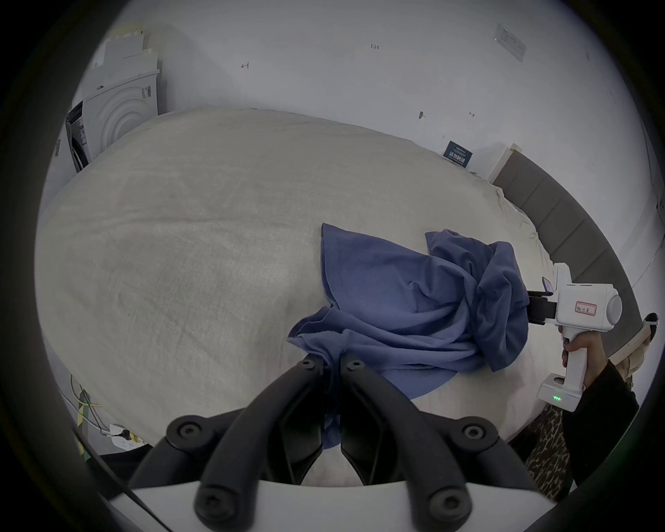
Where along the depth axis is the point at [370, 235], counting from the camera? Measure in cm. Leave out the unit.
27.3

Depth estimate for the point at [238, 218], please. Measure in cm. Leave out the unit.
25.1

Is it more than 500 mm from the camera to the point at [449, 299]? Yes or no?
No

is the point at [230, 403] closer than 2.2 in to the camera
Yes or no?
No

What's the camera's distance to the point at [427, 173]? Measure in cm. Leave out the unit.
55.4

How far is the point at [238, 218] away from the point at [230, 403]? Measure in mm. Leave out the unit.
228

